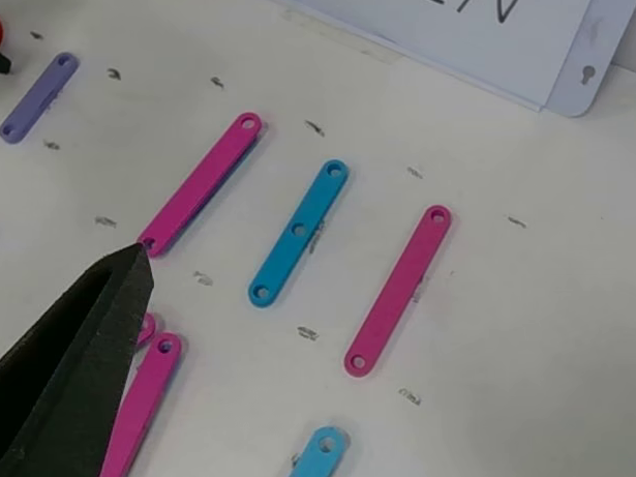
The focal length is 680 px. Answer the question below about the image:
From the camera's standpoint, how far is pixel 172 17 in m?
0.568

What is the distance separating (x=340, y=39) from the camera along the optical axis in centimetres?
53.4

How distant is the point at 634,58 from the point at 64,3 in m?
0.457

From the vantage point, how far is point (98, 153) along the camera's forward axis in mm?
517

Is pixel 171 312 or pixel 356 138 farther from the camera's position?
pixel 356 138

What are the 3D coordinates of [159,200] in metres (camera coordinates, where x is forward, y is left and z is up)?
(0.492, 0.112, 0.027)

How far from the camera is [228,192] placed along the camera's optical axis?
48.7cm

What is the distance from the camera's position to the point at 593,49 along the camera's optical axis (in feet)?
1.459

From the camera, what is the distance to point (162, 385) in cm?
42.1

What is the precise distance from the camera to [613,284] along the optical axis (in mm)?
419

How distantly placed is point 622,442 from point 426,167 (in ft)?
0.722

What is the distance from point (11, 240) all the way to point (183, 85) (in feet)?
0.560

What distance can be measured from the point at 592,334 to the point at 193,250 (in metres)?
0.268

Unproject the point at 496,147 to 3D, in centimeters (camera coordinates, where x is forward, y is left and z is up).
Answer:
(47.5, -12.7, 6.4)

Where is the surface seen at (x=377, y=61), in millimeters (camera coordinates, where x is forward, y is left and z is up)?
(521, -46, 134)

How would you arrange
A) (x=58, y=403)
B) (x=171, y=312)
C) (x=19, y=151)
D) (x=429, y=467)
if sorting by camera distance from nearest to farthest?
(x=58, y=403), (x=429, y=467), (x=171, y=312), (x=19, y=151)

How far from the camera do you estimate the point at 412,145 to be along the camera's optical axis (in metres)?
0.485

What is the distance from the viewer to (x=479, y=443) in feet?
1.271

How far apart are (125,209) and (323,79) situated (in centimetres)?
17.5

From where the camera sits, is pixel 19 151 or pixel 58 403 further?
pixel 19 151

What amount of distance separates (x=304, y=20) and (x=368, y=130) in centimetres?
11.9

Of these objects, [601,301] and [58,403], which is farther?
[601,301]

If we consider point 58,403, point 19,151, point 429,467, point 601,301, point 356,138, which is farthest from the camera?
point 19,151
